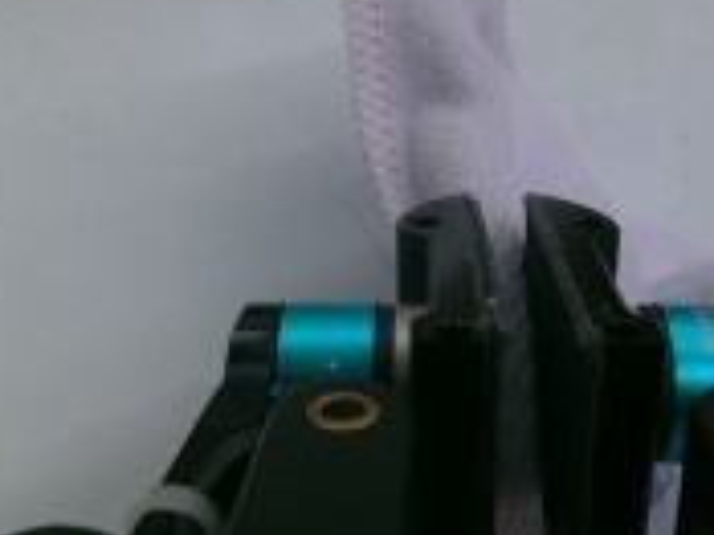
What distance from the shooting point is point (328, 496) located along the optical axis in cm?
6.1

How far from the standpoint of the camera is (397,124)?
0.464ft

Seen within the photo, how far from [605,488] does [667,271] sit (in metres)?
0.108

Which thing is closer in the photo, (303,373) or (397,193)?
(303,373)

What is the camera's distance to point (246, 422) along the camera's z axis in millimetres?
79

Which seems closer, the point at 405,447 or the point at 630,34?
the point at 405,447

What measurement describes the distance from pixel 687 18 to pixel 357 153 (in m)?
0.115

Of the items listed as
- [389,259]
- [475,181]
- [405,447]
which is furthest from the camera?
[389,259]

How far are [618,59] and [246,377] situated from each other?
6.71 inches

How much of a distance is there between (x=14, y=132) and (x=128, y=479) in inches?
2.96

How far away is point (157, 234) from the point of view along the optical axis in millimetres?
163

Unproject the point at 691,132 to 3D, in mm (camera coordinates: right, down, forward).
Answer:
(81, -32, 207)

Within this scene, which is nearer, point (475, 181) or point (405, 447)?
point (405, 447)

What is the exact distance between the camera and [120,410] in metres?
0.141

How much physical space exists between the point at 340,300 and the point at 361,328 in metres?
0.077

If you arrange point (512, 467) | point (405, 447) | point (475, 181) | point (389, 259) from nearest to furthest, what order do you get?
1. point (405, 447)
2. point (512, 467)
3. point (475, 181)
4. point (389, 259)

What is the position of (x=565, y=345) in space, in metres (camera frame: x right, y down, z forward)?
(0.020, 0.007, 0.083)

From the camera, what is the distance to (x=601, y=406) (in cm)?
7.7

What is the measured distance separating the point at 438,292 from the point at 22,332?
8.8 cm

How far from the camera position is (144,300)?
6.08 inches

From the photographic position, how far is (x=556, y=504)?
0.088 meters

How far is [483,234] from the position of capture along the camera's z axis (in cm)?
9.7

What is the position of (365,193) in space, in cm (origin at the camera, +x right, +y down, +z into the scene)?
(0.2, -1.5, 17.8)
